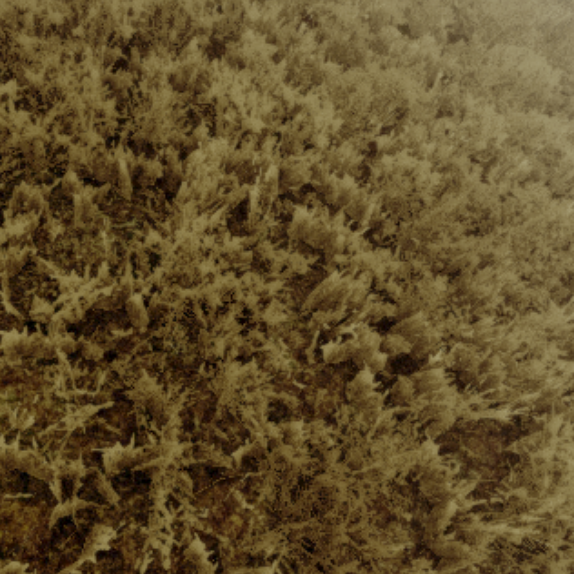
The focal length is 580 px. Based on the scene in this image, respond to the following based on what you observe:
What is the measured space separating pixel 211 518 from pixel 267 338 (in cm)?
106

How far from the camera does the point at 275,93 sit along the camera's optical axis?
420cm

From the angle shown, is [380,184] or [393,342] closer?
[393,342]

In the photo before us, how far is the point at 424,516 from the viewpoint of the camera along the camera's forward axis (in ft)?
11.6

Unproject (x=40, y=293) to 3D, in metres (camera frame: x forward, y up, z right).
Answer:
(3.28, -0.02, -1.42)

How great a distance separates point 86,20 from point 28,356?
233cm

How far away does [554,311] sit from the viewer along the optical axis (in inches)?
167

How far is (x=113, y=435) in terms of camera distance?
10.2ft

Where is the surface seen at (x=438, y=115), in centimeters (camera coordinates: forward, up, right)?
(542, 165, 142)

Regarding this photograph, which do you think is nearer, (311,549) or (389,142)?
(311,549)

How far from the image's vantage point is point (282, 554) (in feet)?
9.78

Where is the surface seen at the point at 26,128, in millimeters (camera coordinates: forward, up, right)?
(3273, 954, -1556)

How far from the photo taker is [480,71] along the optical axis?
206 inches

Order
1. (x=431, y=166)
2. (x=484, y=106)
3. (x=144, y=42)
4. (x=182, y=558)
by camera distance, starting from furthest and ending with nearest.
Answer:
(x=484, y=106), (x=144, y=42), (x=431, y=166), (x=182, y=558)

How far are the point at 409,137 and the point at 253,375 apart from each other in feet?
7.77

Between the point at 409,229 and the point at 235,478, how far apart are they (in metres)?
2.01

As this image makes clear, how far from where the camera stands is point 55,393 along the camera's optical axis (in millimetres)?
2997

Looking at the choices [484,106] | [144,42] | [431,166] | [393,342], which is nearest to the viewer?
[393,342]

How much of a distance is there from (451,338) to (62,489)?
2574 mm

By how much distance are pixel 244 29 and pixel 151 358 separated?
300cm

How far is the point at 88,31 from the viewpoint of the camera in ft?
13.4

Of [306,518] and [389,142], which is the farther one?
[389,142]

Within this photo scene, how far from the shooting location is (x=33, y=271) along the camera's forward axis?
10.9ft
